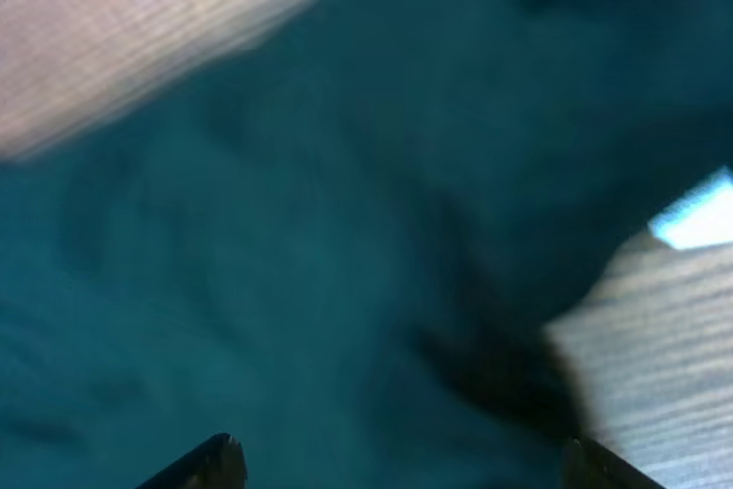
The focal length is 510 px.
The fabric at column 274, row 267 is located 0.165 metres from the end effector's fingertips.
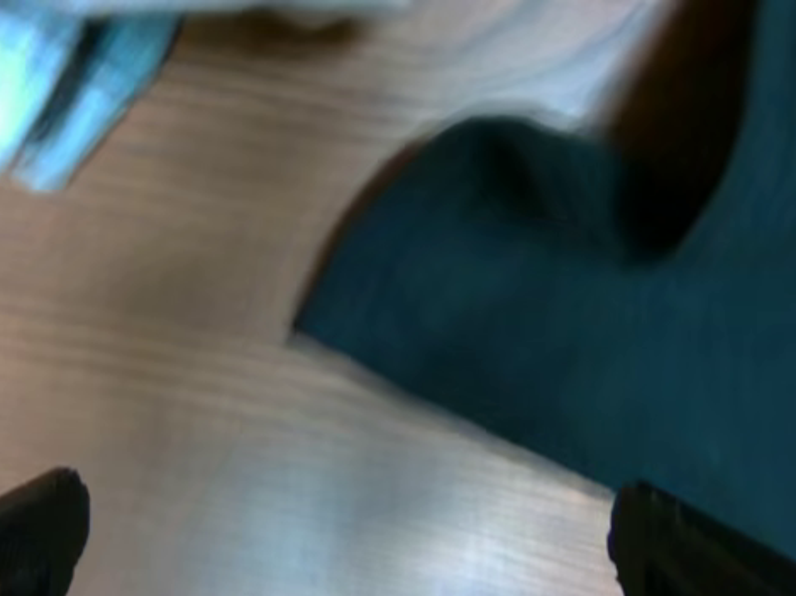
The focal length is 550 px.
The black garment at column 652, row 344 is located 0.123 metres from the end effector's fingertips.
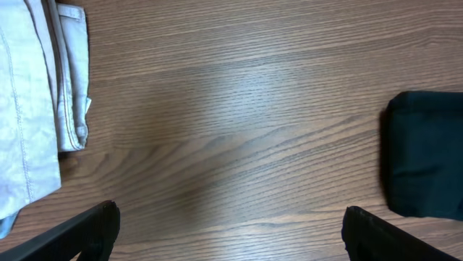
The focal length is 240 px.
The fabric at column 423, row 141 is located 0.328 metres from the end effector's fingertips.
